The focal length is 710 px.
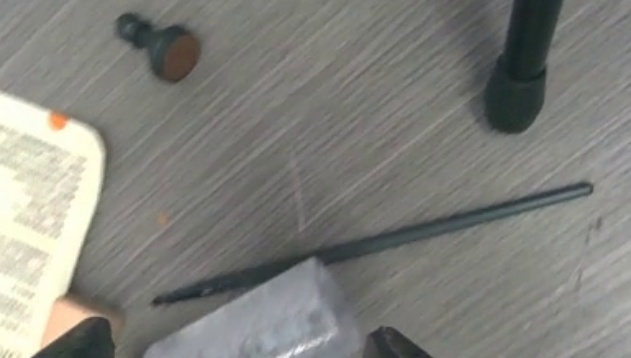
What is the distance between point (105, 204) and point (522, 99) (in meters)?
0.157

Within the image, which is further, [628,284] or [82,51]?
[82,51]

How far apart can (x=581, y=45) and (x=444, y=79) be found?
1.77 inches

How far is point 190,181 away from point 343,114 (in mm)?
63

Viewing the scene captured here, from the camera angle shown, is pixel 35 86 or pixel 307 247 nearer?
pixel 307 247

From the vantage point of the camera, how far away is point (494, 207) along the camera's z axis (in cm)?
24.9

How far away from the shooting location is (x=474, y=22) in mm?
257

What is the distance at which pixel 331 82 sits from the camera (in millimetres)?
263

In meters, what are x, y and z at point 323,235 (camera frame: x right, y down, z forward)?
(0.003, 0.021, 0.261)

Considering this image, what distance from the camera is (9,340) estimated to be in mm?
274

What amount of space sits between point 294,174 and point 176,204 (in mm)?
47

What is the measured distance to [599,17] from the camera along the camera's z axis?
0.251 metres

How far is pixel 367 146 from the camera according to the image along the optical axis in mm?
260

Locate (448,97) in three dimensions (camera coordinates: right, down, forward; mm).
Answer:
(46, -28, 257)

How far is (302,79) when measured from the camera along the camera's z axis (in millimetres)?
265

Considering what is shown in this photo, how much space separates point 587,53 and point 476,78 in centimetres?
3.6

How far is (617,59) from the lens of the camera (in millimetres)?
249

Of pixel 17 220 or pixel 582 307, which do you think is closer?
pixel 582 307

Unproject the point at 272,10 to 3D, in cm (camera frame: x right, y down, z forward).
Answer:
(-1.6, -6.1, 26.8)

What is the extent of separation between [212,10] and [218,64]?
2.0cm

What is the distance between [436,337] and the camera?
25.3cm
